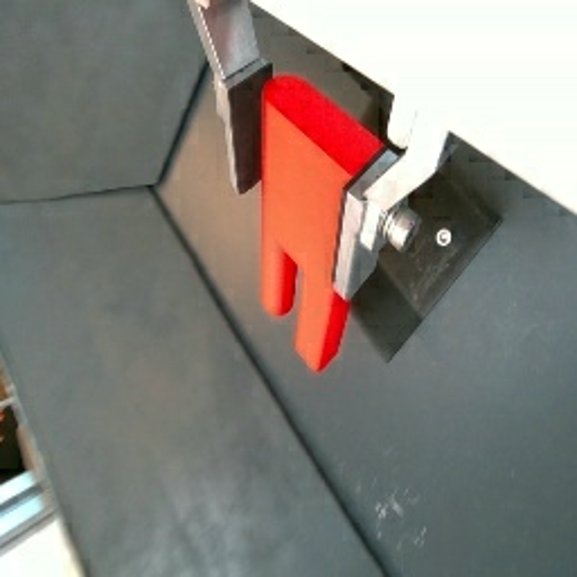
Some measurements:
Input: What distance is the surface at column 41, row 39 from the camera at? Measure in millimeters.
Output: 349 millimeters
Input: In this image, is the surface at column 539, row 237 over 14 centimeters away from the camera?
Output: yes
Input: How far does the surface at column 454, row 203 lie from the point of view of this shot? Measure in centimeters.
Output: 25.6 centimeters
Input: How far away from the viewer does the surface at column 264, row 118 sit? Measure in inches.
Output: 5.2 inches
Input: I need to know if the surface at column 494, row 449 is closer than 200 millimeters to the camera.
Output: no
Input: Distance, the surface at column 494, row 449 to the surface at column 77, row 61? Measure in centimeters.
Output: 46.7 centimeters
